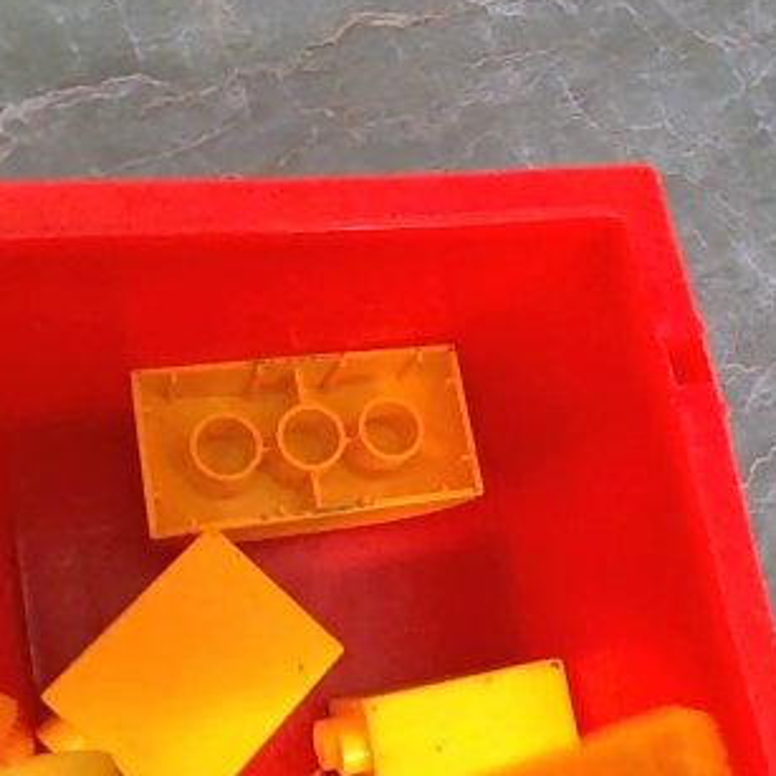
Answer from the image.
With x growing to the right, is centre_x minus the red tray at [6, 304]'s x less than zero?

No

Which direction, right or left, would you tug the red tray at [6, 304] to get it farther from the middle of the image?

Left

